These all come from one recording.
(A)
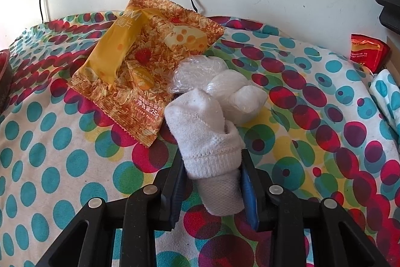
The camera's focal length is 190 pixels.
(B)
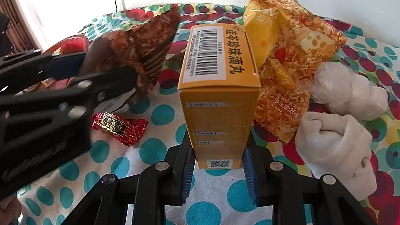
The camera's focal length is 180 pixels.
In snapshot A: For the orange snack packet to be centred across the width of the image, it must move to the right.
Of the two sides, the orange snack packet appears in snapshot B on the right.
